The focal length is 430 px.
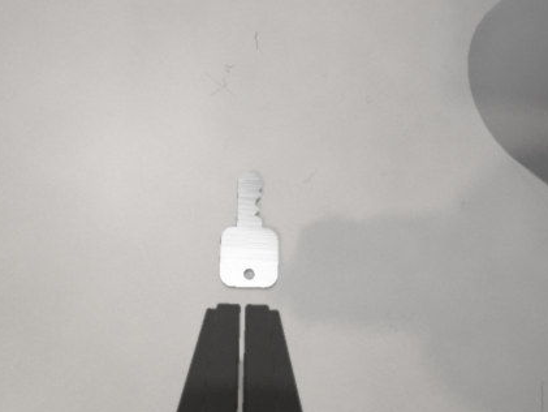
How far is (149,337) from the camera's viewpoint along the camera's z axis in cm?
13.5

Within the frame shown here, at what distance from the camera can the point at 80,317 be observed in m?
0.131

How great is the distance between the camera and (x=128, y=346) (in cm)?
13.3

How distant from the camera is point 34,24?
0.144m

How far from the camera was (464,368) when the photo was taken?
158mm

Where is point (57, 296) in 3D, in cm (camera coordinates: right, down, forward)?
(-6.8, 2.8, 13.0)

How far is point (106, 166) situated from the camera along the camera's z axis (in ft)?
0.462

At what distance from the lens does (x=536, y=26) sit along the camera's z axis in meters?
0.148

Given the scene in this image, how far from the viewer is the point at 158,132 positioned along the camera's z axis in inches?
5.79

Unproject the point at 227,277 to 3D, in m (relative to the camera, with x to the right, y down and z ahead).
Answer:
(-0.016, 0.023, 0.141)

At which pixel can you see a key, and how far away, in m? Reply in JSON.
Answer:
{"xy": [247, 241], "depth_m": 0.145}
